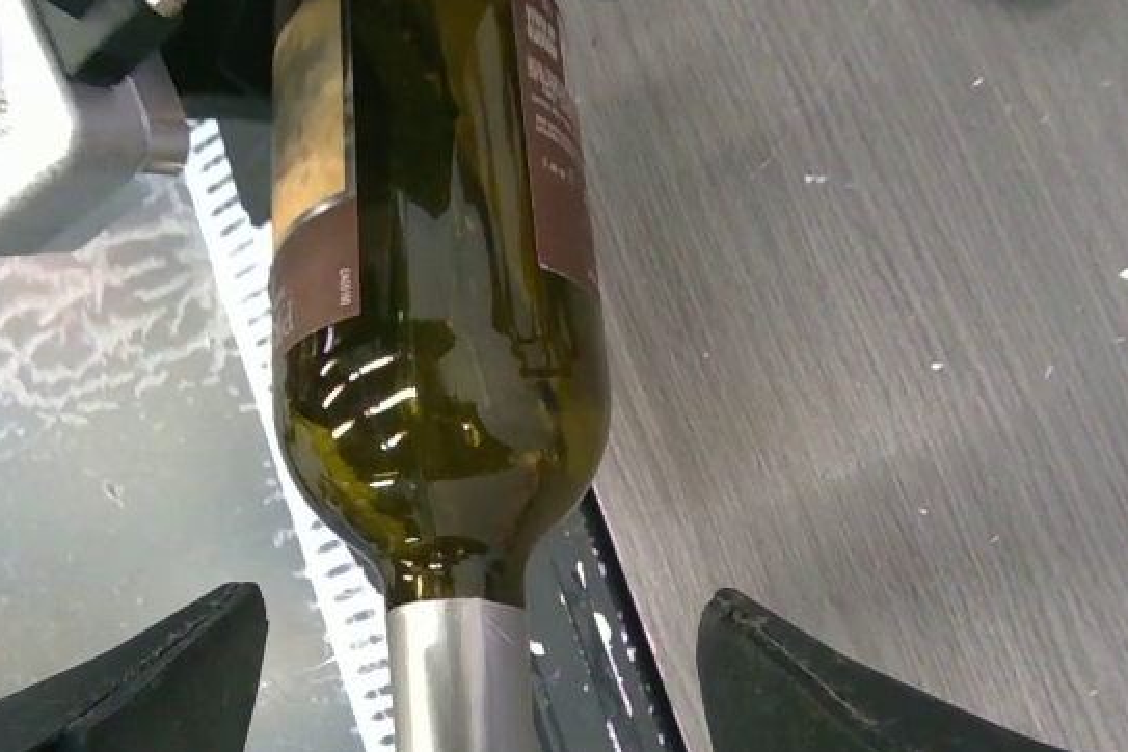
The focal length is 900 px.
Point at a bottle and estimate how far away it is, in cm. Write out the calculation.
Pixel: (433, 269)
Endpoints: (297, 483), (592, 476)
Span in pixels = sqrt((592 - 297)^2 + (483 - 476)^2) = 295 px
Actual span ≈ 6.0 cm
Depth = focal length * actual span / span in pixels = 900 * 6.0 / 295 = 18.3 cm
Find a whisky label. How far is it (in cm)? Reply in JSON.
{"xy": [549, 106], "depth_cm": 19.0}
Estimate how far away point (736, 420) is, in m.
0.328
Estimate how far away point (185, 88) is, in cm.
20.9
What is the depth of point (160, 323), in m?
0.426
